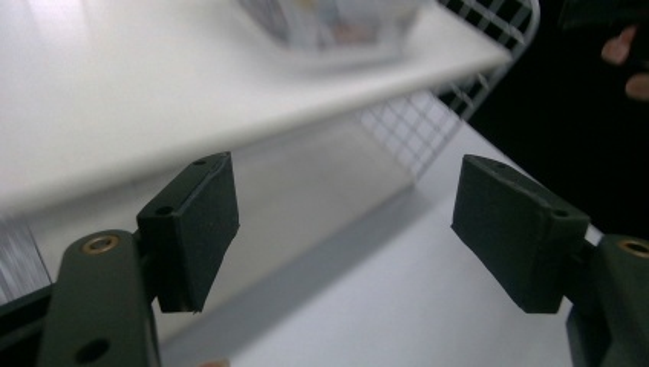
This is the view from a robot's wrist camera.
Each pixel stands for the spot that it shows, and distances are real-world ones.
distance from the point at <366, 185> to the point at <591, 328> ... 14.1 inches
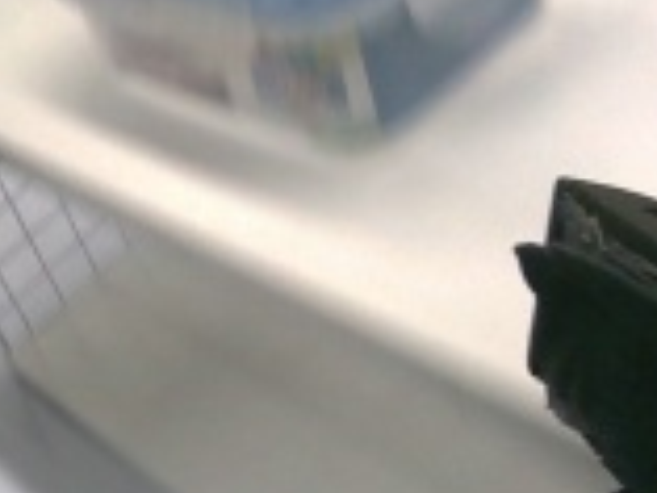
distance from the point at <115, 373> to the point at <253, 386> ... 2.9 inches
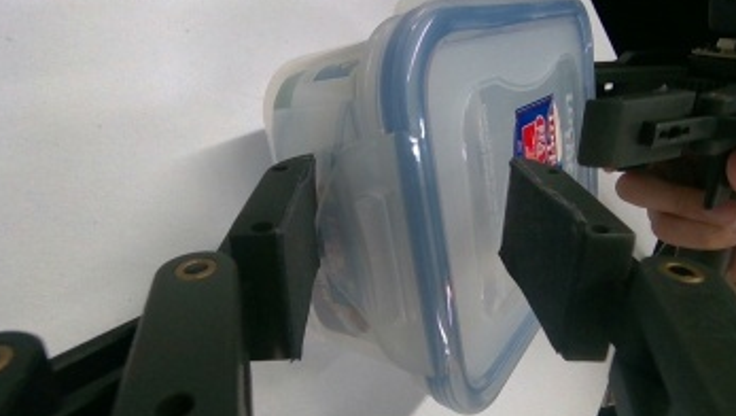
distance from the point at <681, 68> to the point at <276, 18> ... 6.9 inches
